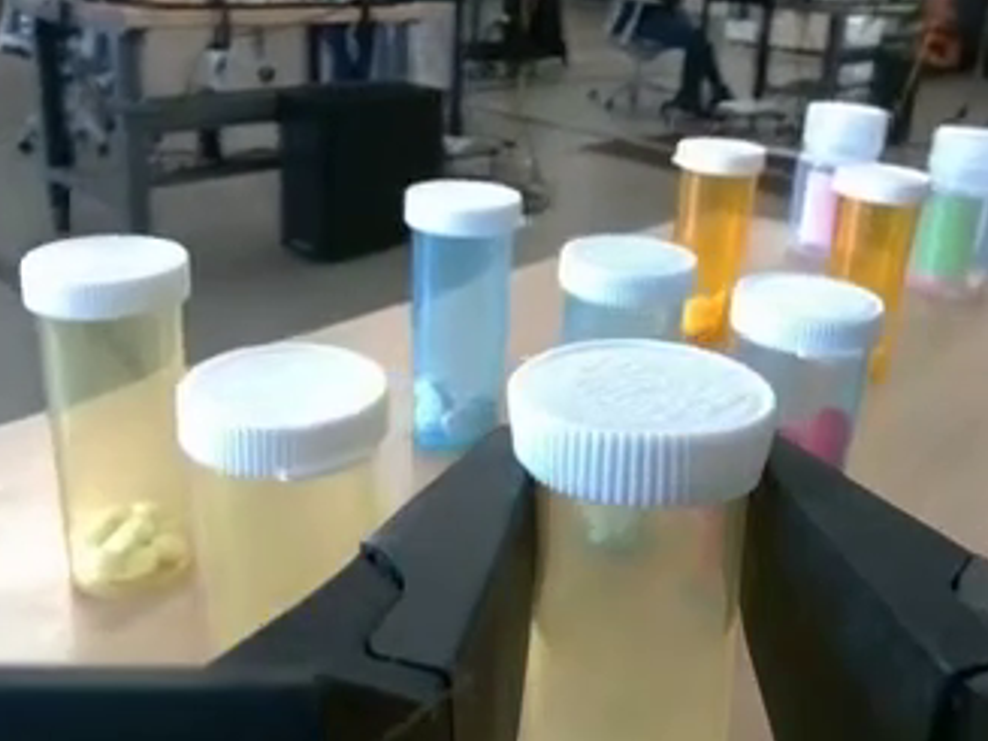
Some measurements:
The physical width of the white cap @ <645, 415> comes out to 24 mm.
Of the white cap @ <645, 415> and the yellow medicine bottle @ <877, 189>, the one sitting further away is the yellow medicine bottle.
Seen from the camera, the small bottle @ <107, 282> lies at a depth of 162 mm.
